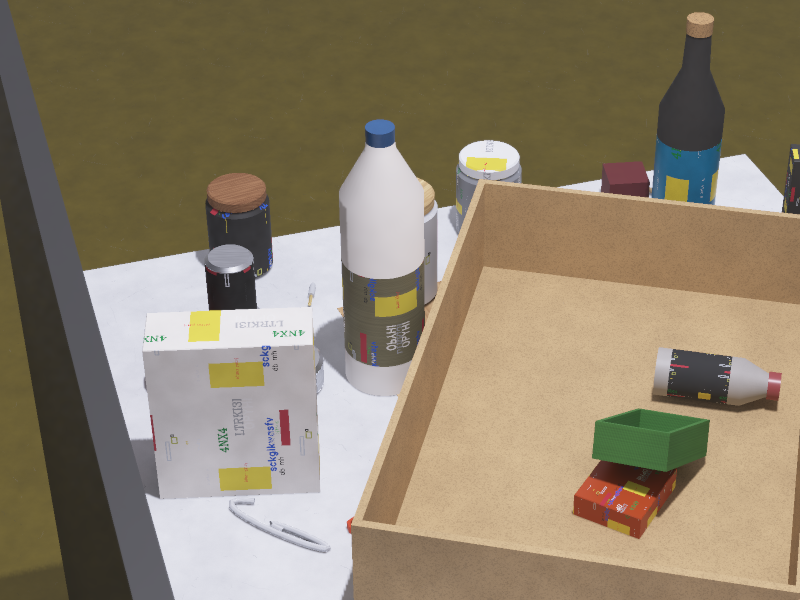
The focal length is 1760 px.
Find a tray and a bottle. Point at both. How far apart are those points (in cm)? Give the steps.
Tray: at (648, 442), depth ≈ 171.5 cm
Bottle: at (712, 378), depth ≈ 186.7 cm
Offset in the image plane ≈ 10.5 cm
Depth offset = 186.7 - 171.5 = 15.2 cm
Total distance = √(offset in the image plane² + depth offset²) = √(10.5² + 15.2²) = 18.5 cm
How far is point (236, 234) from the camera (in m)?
2.054
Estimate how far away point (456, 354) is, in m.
1.974
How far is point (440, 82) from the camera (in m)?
3.984
